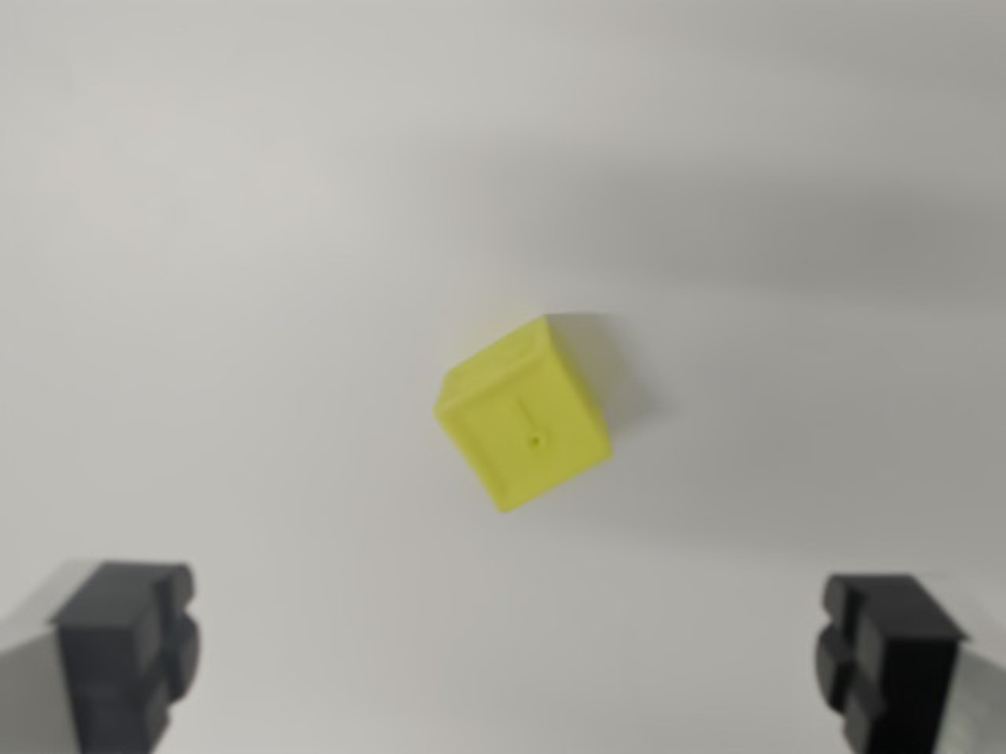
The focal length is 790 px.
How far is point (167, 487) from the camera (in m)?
0.375
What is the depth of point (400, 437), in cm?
36.9
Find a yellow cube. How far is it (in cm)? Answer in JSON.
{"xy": [519, 412], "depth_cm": 31.3}
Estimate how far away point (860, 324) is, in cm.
35.6
